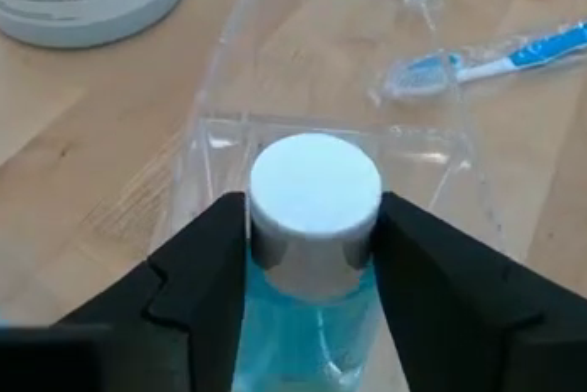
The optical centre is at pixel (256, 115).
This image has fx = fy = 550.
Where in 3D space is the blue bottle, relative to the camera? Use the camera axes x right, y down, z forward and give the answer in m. 0.011, 0.037, 0.102
